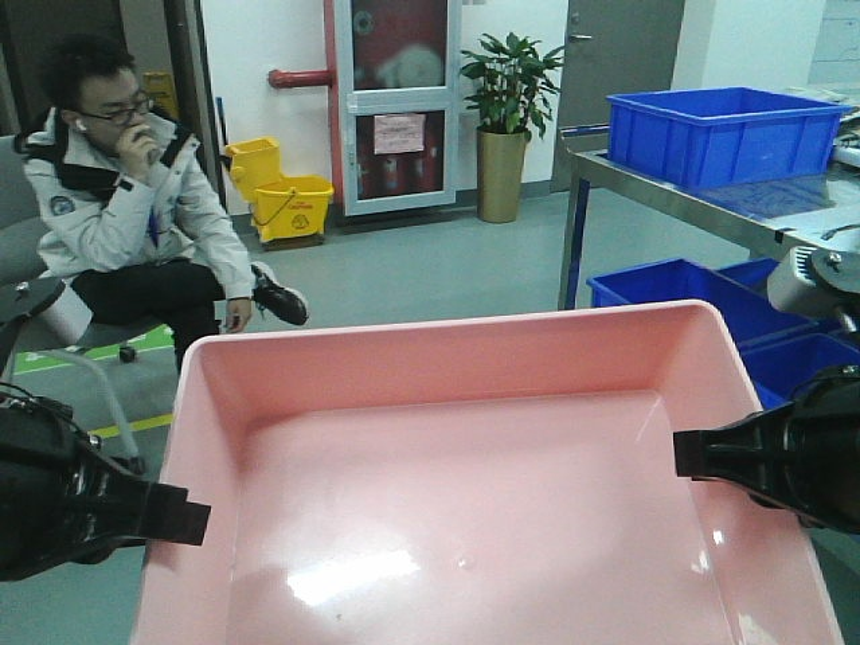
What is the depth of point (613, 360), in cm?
44.4
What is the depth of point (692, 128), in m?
1.48
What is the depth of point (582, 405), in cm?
47.3
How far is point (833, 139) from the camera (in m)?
1.72
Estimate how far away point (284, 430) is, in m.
0.47
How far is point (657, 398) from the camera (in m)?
0.47
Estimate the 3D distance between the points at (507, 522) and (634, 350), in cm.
14.0
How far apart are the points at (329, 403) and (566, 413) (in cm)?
16.8
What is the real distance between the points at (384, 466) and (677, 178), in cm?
133.8
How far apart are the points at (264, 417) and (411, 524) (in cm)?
13.2
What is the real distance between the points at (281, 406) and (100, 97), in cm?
139.3
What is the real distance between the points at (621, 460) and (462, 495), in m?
0.11
